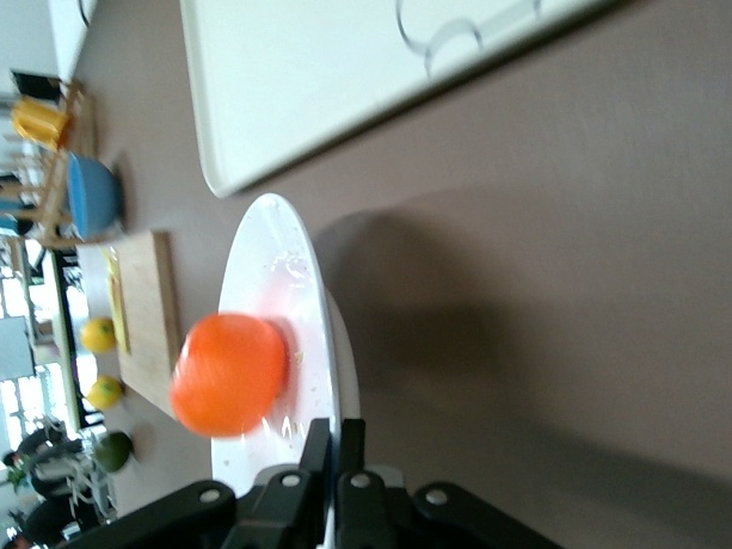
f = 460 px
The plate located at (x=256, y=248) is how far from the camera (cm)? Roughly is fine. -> It's roughly 26 cm from the lens.
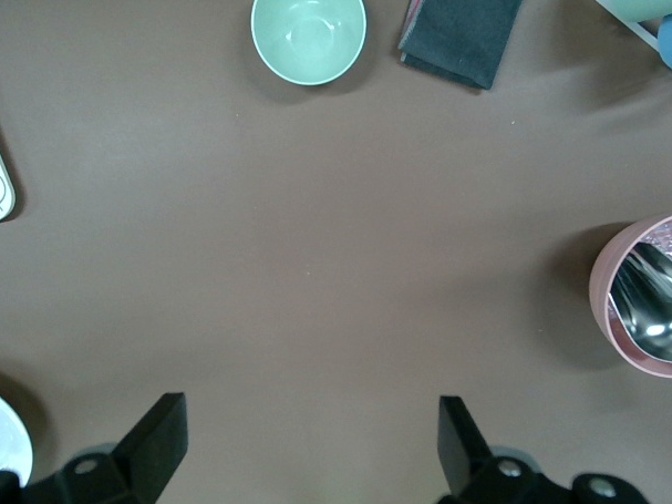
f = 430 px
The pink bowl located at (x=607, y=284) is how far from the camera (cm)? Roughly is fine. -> It's roughly 46 cm from the lens.
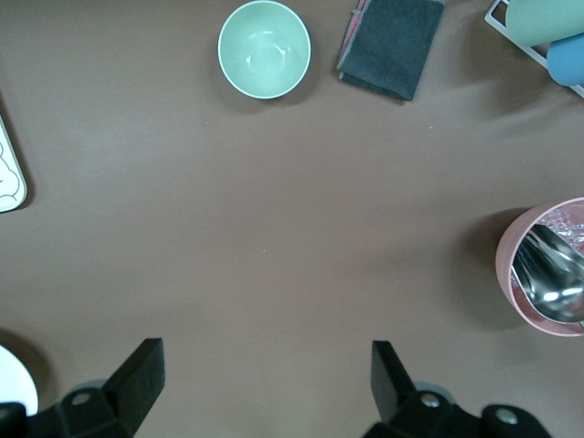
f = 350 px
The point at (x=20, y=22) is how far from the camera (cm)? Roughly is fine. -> It's roughly 50 cm from the lens.
